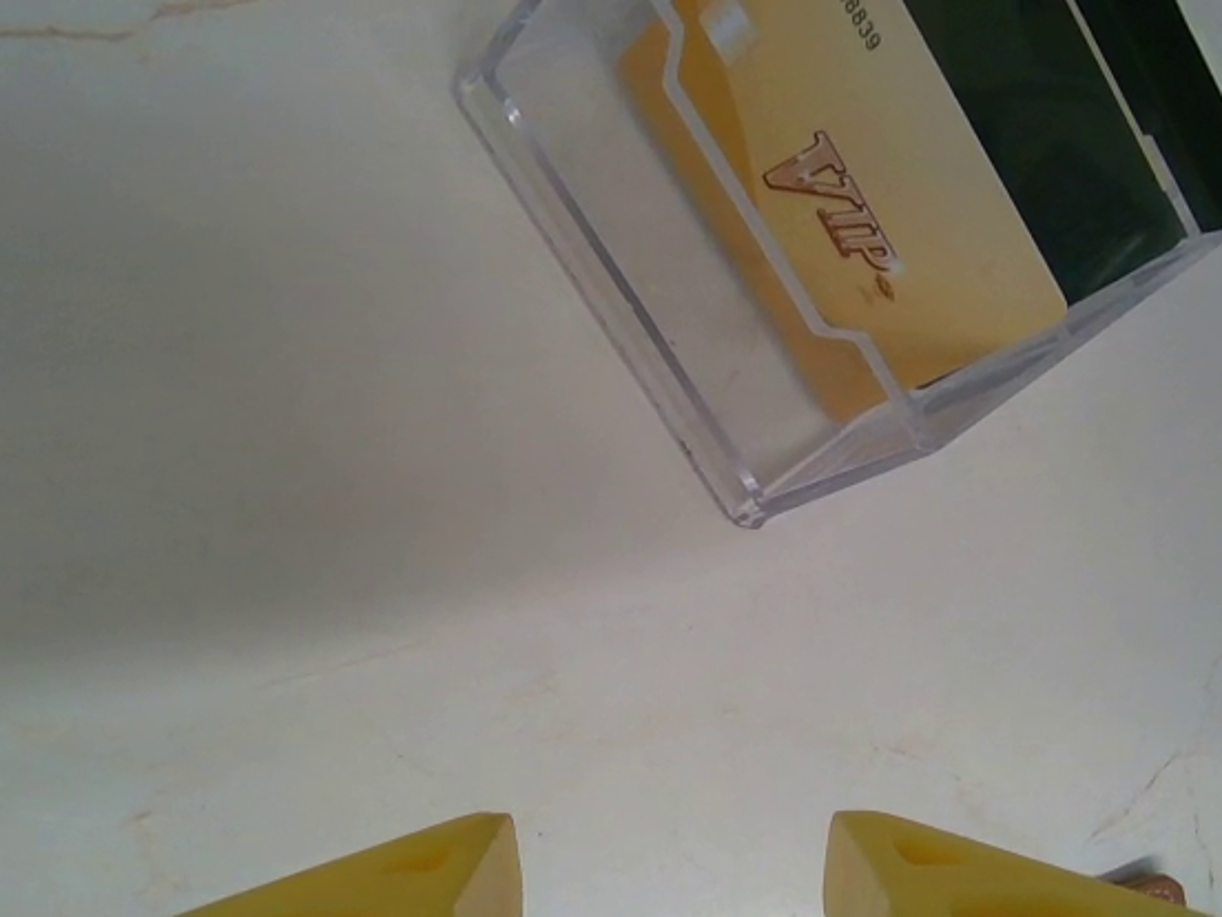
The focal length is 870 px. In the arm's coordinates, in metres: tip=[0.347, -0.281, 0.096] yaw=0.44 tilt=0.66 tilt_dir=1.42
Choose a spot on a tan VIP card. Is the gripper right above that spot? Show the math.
Tan VIP card: pixel (879, 211)
Going straight down, the gripper lands at: (511, 747)
Gap right in the image ≈ 0.057 m
Gap up in the image ≈ 0.096 m
Image right, in the arm's axes = (cos(yaw), sin(yaw)) = (cos(0.44), sin(0.44)) = (0.905, 0.426)
Image up, in the arm's axes = (-sin(yaw), cos(yaw)) = (-0.426, 0.905)
Move = gap right × image right + gap up × image up = 0.057 × (0.905, 0.426) + 0.096 × (-0.426, 0.905) = (0.011, 0.111) m
Goal = tip + move = (0.347, -0.281) + (0.011, 0.111) = (0.358, -0.170) m
Length of the move = √(0.011² + 0.111²) = 0.112 m
Lined up (within 0.02 m)? 0.112 ≥ 0.02, so no
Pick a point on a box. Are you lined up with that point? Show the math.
Box: pixel (680, 333)
Going straight down, the gripper lands at: (511, 747)
Gap right in the image ≈ 0.036 m
Gap up in the image ≈ 0.083 m
Image right, in the arm's axes = (cos(yaw), sin(yaw)) = (cos(0.44), sin(0.44)) = (0.905, 0.426)
Image up, in the arm's axes = (-sin(yaw), cos(yaw)) = (-0.426, 0.905)
Move = gap right × image right + gap up × image up = 0.036 × (0.905, 0.426) + 0.083 × (-0.426, 0.905) = (-0.003, 0.090) m
Goal = tip + move = (0.347, -0.281) + (-0.003, 0.090) = (0.344, -0.191) m
Length of the move = √((-0.003)² + 0.090²) = 0.090 m
Lined up (within 0.02 m)? 0.090 ≥ 0.02, so no
